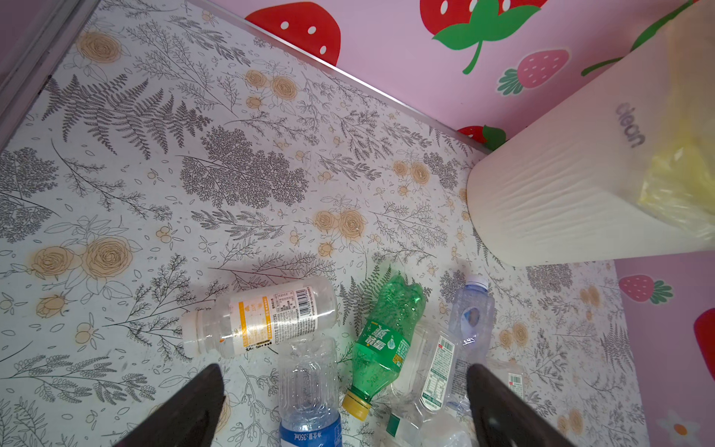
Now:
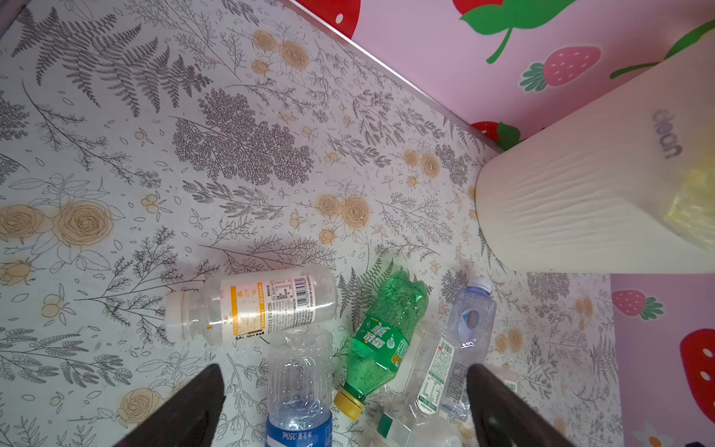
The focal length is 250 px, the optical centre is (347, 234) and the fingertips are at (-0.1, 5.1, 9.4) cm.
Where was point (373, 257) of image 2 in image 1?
[371, 264]
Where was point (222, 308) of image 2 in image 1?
[232, 322]
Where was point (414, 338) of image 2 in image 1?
[415, 339]
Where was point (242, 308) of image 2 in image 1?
[250, 321]
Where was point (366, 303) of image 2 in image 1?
[367, 309]
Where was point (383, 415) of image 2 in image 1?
[391, 416]
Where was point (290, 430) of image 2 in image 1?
[301, 431]
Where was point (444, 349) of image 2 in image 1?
[444, 347]
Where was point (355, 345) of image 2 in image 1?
[359, 349]
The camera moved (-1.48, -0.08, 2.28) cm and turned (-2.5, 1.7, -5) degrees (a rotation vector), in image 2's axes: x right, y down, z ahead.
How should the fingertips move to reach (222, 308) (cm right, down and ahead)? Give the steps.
Same point in image 1: (232, 322)
Lens distortion: small
Corrected for the turn = (232, 322) rotated by (2.5, -1.7, 5) degrees = (218, 300)
Shift in y = 300 − 308 = -8 px, too small to triangulate
Depth ≈ 21.2 cm
Right of the camera ≈ -10.6 cm
Down from the camera ≈ 5.8 cm
Offset = (right, down, depth) − fingertips = (-10.6, 5.8, 21.2) − (-0.1, 5.1, 9.4) = (-10.5, 0.7, 11.8) cm
Between the fingers? no
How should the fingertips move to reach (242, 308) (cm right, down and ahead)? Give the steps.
Same point in image 1: (250, 321)
Lens distortion: small
Corrected for the turn = (250, 321) rotated by (2.5, -1.7, 5) degrees = (236, 301)
Shift in y = 301 − 308 = -7 px, too small to triangulate
Depth ≈ 21.9 cm
Right of the camera ≈ -9.1 cm
Down from the camera ≈ 6.0 cm
Offset = (right, down, depth) − fingertips = (-9.1, 6.0, 21.9) − (-0.1, 5.1, 9.4) = (-9.0, 0.9, 12.5) cm
Between the fingers? no
